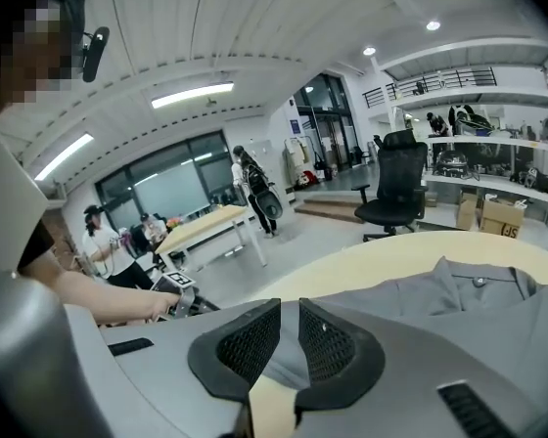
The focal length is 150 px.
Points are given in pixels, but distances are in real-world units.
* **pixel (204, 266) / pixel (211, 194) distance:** 2.06 meters
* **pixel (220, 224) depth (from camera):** 1.43 meters
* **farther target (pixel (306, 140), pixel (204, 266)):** Pixel (306, 140)
